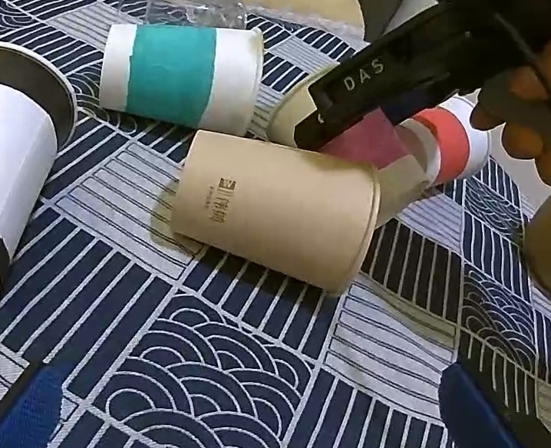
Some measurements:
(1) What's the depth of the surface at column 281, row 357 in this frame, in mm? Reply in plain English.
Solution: Depth: 208 millimeters.
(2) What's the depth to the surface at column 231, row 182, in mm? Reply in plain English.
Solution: Maybe 204 millimeters.
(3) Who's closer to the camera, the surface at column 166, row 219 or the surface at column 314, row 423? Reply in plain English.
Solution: It looks like the surface at column 314, row 423 is nearer.
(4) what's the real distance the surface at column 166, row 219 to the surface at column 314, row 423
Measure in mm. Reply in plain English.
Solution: The distance is about 124 millimeters.
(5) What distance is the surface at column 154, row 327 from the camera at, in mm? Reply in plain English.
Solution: 192 millimeters or so.
